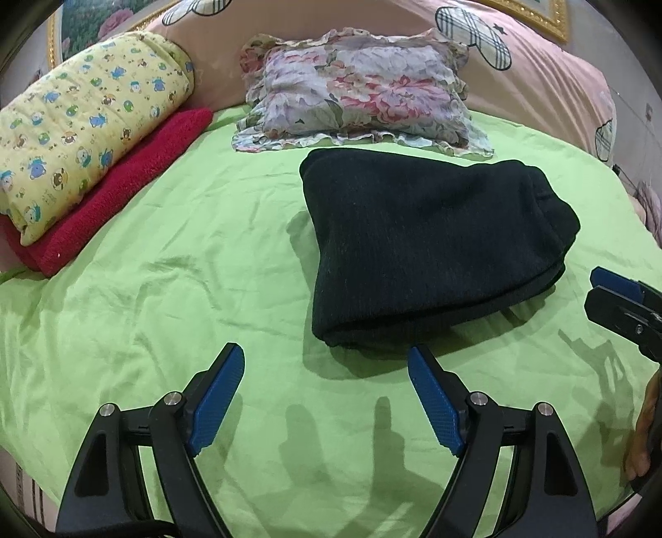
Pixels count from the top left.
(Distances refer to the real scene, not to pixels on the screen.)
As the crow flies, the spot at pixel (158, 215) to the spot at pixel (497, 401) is 41.0 centimetres.
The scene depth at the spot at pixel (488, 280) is 14.7 centimetres.
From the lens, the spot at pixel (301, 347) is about 16.9 centimetres away.
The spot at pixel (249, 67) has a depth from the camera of 39.2 centimetres.
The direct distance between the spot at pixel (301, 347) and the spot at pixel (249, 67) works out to 56.7 centimetres.
